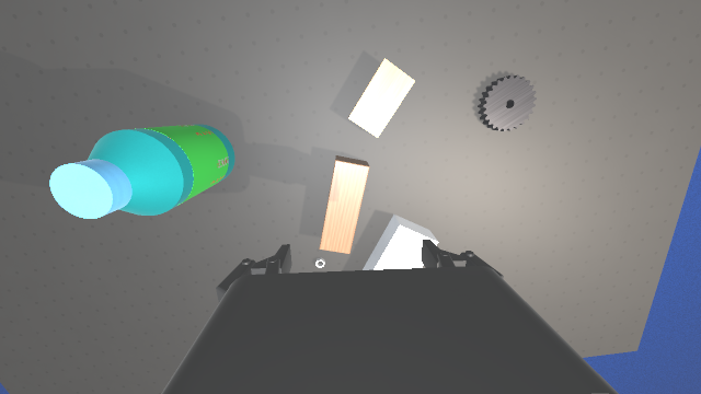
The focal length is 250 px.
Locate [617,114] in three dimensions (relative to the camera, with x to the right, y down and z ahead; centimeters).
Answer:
(26.5, -8.2, 25.1)

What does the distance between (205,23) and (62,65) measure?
0.433ft

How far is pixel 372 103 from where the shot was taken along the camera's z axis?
0.220 metres

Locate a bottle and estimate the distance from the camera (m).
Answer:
[144, 171], 0.151 m

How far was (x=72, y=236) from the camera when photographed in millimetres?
272

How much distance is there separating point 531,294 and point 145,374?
0.515 metres

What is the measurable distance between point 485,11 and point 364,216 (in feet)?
0.710

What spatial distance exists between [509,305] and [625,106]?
0.301 meters

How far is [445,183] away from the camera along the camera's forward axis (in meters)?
0.268

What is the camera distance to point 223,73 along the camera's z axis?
0.228 m

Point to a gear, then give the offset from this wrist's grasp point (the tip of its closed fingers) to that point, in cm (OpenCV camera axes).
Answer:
(515,101), offset (14.8, -12.6, 6.1)

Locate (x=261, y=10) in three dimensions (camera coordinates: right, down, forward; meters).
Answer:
(-0.075, -0.158, 0.214)

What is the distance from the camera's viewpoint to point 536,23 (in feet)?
0.735

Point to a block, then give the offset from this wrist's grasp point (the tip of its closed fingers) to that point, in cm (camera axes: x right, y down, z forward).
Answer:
[344, 204], offset (-1.0, -3.1, 6.8)

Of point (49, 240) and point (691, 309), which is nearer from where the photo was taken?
point (49, 240)

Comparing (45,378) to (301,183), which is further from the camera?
(45,378)

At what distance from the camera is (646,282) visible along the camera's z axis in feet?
1.044

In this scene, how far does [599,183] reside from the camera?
0.274 metres

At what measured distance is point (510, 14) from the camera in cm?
22.1
